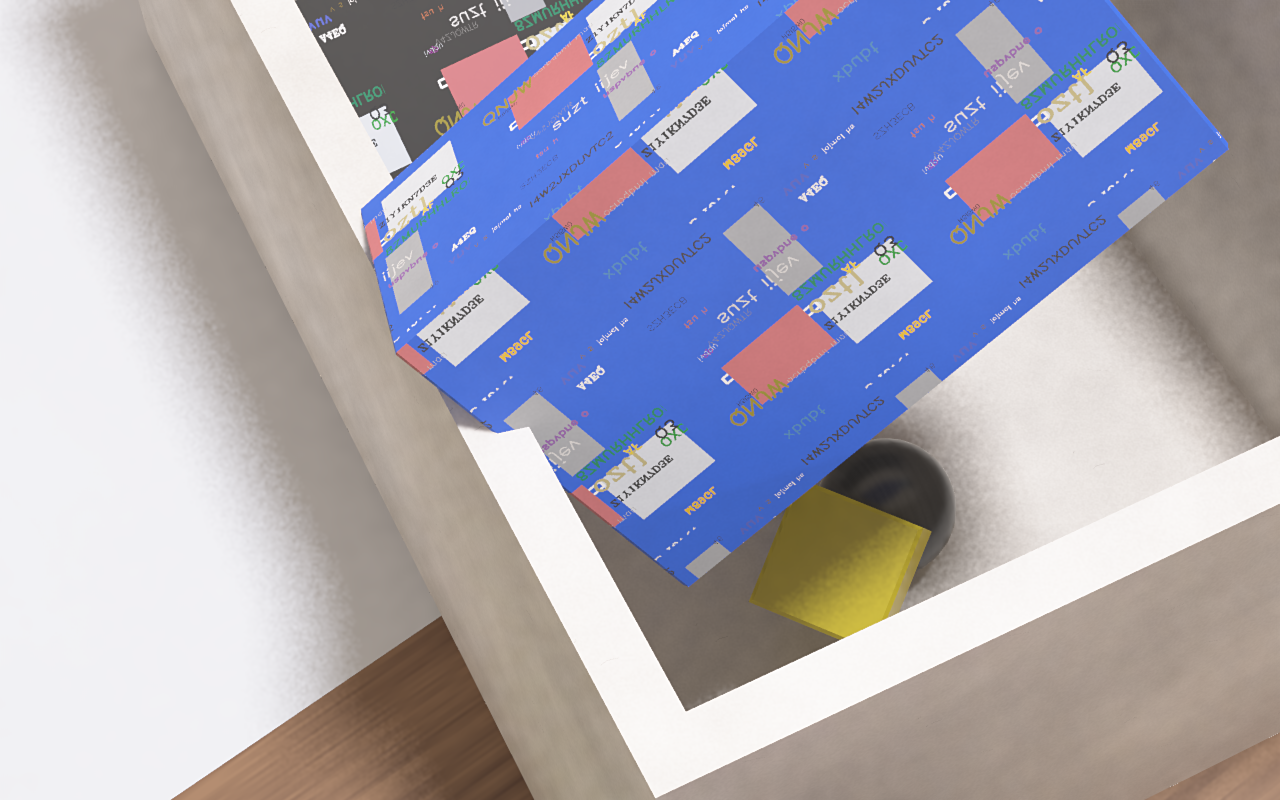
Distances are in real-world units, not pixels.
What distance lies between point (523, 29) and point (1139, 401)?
0.230m

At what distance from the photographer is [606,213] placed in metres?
0.502

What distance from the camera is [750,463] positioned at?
1.798ft

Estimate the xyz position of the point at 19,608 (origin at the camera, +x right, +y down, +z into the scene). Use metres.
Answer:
(-0.179, 0.060, 0.696)

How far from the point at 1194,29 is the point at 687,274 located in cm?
22.2

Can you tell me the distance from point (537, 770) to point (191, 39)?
9.30 inches

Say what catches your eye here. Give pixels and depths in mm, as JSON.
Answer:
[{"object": "box", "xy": [763, 233], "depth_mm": 513}]

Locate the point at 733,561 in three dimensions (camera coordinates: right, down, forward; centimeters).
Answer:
(2.7, 4.7, 69.8)

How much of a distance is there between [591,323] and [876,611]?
0.151 m

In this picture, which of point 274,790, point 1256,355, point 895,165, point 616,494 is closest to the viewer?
point 895,165

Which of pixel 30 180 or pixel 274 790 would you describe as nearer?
pixel 274 790

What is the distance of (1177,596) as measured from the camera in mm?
535

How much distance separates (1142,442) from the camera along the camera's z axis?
718mm

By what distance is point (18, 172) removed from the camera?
77.7 centimetres

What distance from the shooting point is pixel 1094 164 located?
0.522 metres

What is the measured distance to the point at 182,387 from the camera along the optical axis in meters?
0.734

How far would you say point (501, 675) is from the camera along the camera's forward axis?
2.050ft

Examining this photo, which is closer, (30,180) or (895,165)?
(895,165)
